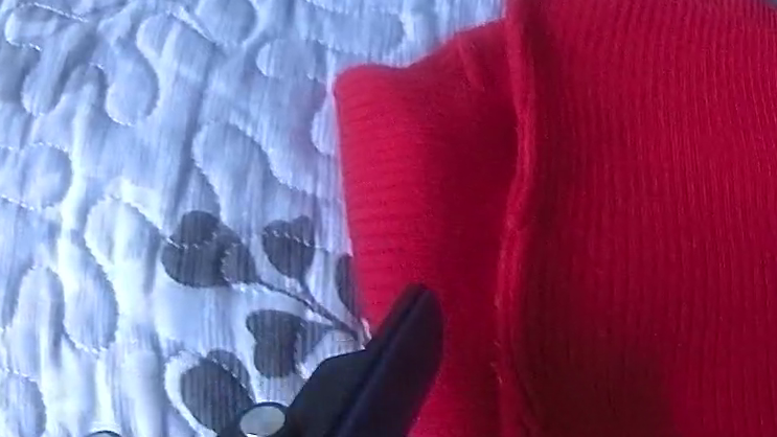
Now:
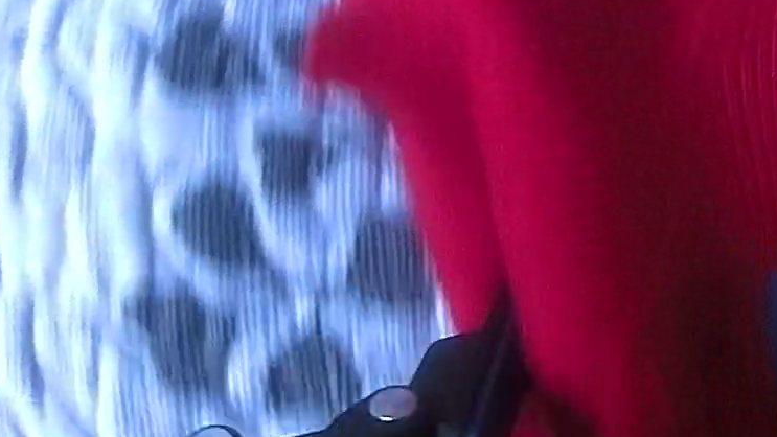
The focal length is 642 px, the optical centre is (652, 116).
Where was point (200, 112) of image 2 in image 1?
[201, 296]
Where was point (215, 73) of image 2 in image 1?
[214, 264]
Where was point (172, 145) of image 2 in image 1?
[179, 324]
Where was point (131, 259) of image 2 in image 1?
[149, 416]
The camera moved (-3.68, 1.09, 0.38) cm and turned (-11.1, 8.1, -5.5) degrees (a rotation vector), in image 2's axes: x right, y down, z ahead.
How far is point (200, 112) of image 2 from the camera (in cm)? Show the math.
Same point in image 1: (201, 296)
Lens distortion: too large to triangulate
Estimated depth ≈ 11.2 cm
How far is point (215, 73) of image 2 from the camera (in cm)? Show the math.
Same point in image 1: (214, 264)
Lens distortion: too large to triangulate
Estimated depth ≈ 11.6 cm
